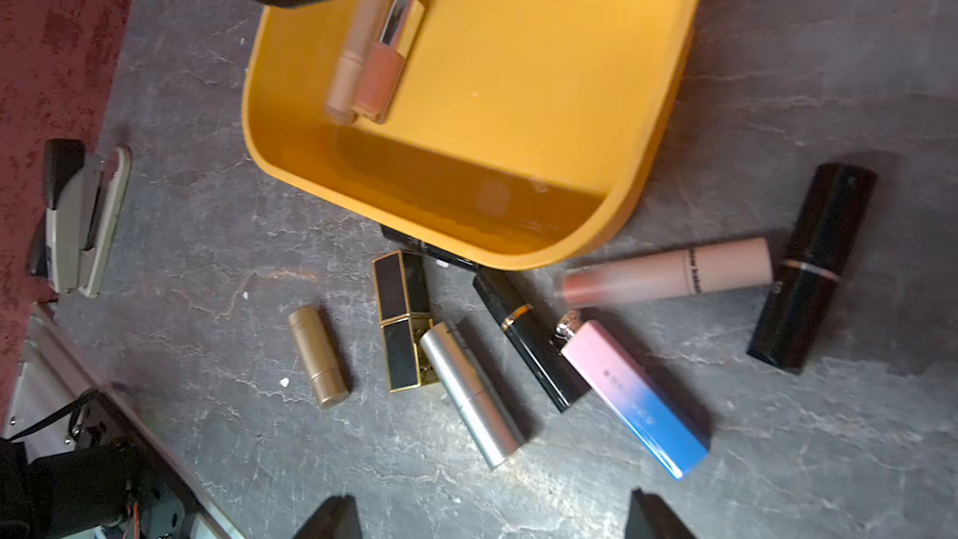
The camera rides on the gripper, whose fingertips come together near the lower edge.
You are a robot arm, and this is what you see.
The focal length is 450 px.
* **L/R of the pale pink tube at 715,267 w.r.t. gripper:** Right
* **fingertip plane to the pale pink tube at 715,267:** 0.107 meters
